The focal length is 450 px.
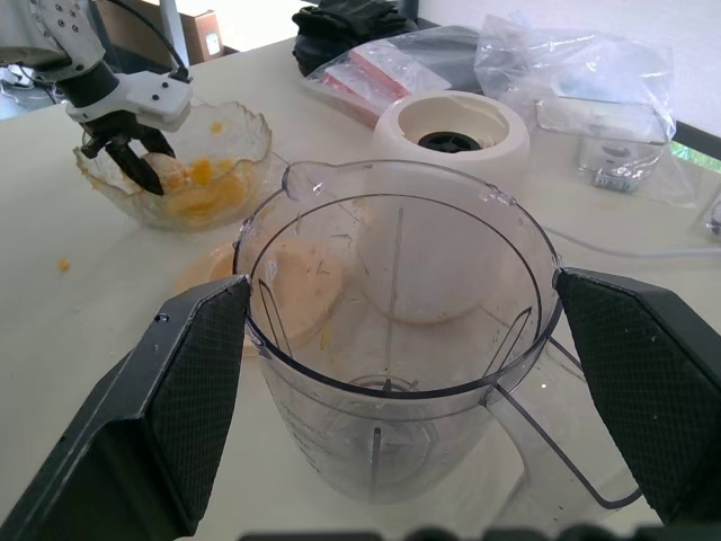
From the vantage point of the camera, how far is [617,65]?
0.541 meters

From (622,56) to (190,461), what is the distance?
0.657 m

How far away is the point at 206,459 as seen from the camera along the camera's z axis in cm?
7.2

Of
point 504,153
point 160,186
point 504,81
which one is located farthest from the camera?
point 504,81

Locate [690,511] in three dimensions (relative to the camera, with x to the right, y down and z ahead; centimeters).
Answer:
(4.8, 3.4, 6.2)

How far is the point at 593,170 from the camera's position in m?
0.505

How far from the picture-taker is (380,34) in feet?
2.181

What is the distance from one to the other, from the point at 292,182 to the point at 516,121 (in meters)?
0.204

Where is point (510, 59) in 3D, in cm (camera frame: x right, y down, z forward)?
(21.0, -28.1, 59.0)

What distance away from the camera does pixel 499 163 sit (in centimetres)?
29.7

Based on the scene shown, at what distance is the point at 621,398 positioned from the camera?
76mm

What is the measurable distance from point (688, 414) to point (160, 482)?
7.4 cm

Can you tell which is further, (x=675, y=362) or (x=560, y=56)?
(x=560, y=56)

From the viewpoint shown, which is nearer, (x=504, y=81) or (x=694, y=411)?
(x=694, y=411)

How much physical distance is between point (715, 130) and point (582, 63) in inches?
7.45

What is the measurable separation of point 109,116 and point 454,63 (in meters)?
0.462

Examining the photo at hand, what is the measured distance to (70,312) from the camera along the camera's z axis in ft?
1.228

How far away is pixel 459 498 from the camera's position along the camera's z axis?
10.24 inches

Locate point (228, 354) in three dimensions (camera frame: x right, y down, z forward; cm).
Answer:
(-2.4, 1.6, 8.4)

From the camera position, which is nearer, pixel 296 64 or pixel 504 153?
pixel 504 153

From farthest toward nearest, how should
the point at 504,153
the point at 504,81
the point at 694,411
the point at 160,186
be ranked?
the point at 504,81, the point at 160,186, the point at 504,153, the point at 694,411

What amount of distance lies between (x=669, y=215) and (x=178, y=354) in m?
0.557

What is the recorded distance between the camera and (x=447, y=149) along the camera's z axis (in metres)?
0.319
